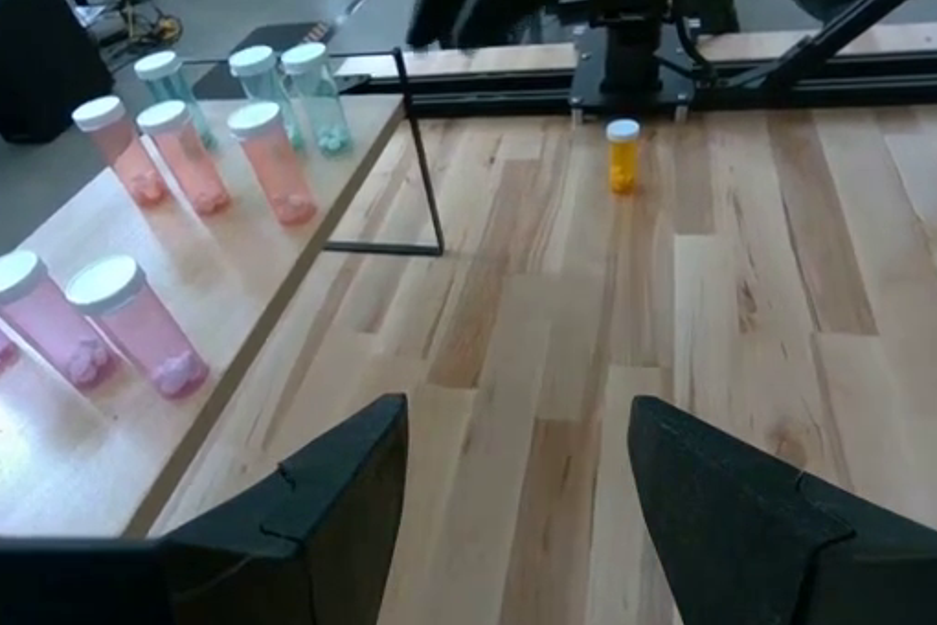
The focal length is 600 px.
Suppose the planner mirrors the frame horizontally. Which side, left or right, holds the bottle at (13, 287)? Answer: Right.
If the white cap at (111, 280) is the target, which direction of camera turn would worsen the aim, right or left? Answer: Right.
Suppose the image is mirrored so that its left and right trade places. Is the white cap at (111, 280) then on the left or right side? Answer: Right.
